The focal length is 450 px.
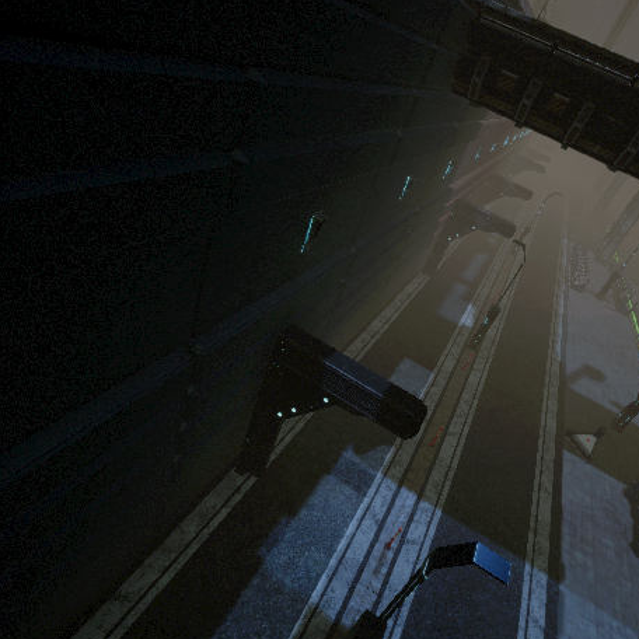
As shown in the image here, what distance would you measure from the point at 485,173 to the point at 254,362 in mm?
26540

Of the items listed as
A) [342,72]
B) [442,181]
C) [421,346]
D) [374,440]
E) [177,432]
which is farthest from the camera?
[421,346]

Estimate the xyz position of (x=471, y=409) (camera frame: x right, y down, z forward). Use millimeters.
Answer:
(6232, 3683, 17668)

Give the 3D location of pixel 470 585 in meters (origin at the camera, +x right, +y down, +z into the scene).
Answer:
(4.09, 7.18, 11.69)

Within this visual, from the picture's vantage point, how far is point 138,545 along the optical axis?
389 inches

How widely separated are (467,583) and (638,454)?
12.3 metres

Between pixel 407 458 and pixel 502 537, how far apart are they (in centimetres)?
368

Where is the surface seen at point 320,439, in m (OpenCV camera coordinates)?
(0.08, 3.81, 14.32)

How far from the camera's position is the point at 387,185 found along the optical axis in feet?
39.6

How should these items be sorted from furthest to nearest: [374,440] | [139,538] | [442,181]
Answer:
[442,181]
[374,440]
[139,538]

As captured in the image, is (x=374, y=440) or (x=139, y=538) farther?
(x=374, y=440)

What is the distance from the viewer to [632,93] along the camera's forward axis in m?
9.13

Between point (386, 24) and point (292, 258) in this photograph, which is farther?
point (292, 258)

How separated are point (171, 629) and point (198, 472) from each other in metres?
3.04

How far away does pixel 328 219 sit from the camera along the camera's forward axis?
9595 millimetres

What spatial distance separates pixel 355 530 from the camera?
477 inches

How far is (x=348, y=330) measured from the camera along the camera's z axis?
17.5 meters

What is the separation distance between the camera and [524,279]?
31.5 meters

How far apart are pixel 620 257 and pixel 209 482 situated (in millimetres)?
53304

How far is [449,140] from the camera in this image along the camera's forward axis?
1481 centimetres

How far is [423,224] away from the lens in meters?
19.0

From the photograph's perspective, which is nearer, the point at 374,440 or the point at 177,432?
the point at 177,432

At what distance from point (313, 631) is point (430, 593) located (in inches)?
129
